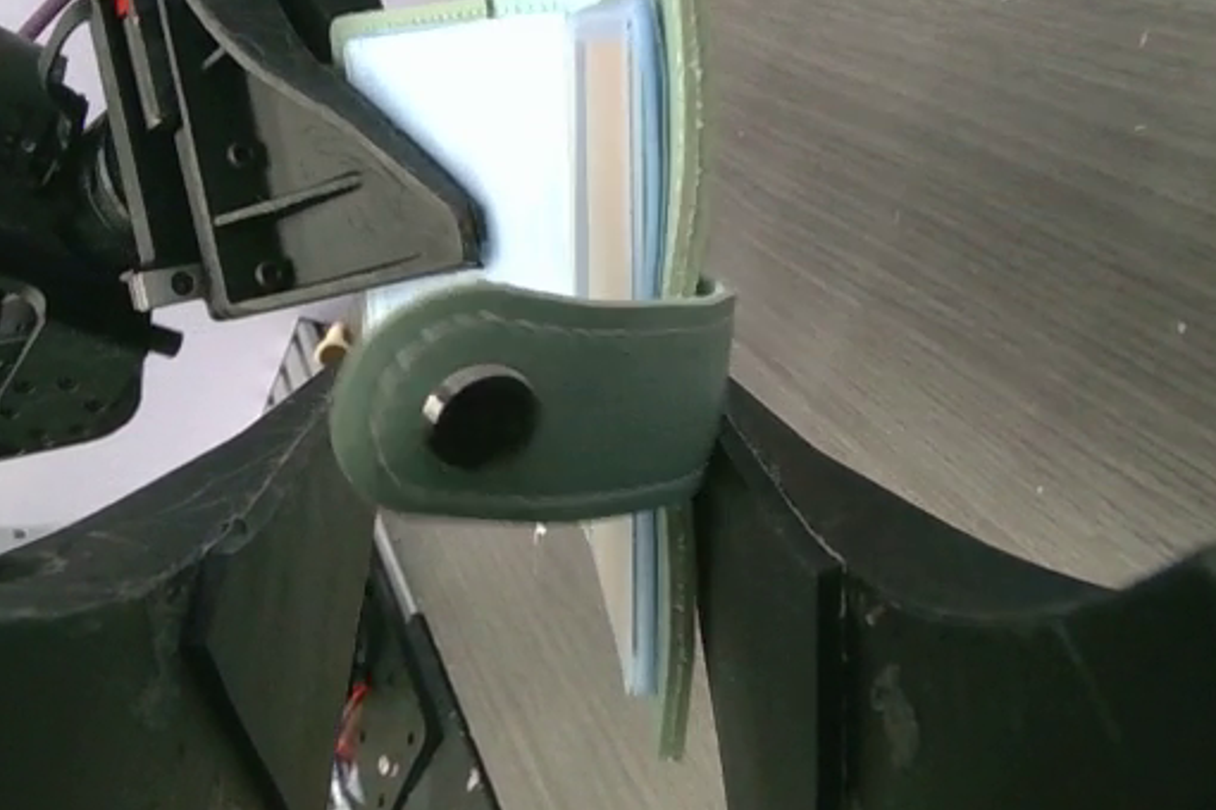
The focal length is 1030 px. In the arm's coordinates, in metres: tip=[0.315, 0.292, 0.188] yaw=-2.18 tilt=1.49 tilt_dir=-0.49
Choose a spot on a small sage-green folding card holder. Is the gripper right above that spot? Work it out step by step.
Small sage-green folding card holder: at (523, 144)
Spot straight below the gripper: (1166, 559)
Gap right in the image ≈ -0.014 m
Gap up in the image ≈ 0.056 m
Image right, in the arm's axes = (cos(yaw), sin(yaw)) = (cos(-2.18), sin(-2.18)) = (-0.572, -0.820)
Image up, in the arm's axes = (-sin(yaw), cos(yaw)) = (0.820, -0.572)
Move = gap right × image right + gap up × image up = -0.014 × (-0.572, -0.820) + 0.056 × (0.820, -0.572) = (0.054, -0.021) m
Target = tip + move = (0.315, 0.292) + (0.054, -0.021) = (0.369, 0.271) m
Length of the move = √(0.054² + (-0.021)²) = 0.058 m
Lined up (within 0.02 m)? 0.058 ≥ 0.02, so no
